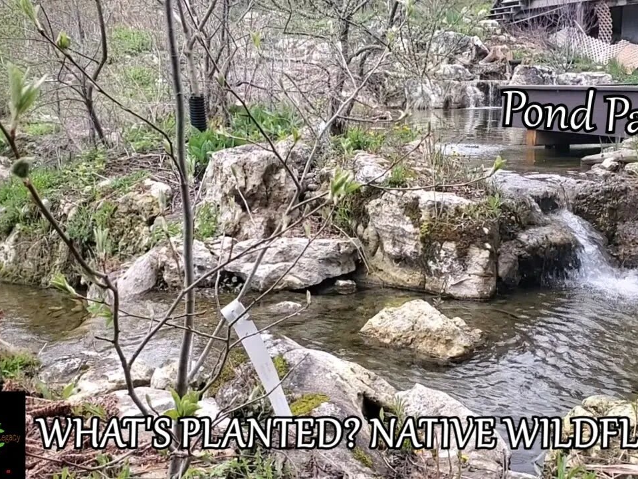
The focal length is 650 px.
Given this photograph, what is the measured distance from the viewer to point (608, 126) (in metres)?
7.12

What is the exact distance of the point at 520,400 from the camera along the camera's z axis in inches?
152

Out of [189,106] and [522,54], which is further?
[522,54]

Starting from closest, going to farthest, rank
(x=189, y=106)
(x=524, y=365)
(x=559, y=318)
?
(x=524, y=365)
(x=559, y=318)
(x=189, y=106)

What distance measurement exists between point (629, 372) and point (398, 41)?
13.7 feet

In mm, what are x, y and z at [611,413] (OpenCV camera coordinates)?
(1301, 773, 2840)

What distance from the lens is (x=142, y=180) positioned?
7.52m

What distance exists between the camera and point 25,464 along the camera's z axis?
188 cm

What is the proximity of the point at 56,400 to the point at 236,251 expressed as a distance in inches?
143

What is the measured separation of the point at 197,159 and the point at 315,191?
1.67 m

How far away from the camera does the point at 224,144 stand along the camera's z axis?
7787 mm

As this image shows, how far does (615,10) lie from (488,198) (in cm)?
1580

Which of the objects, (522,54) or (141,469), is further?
(522,54)

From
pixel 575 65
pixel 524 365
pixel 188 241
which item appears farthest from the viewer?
pixel 575 65

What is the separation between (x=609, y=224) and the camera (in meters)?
6.37

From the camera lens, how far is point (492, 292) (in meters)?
5.70

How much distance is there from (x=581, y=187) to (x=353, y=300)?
2.75 meters

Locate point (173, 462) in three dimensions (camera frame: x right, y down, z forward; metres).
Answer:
(-0.37, 0.57, 1.69)

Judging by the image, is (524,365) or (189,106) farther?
(189,106)

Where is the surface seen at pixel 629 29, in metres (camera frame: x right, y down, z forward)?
(8.85, -5.98, 18.19)

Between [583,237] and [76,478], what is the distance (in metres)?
5.49

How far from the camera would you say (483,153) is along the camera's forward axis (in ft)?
29.9

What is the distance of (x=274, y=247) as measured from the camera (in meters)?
6.11
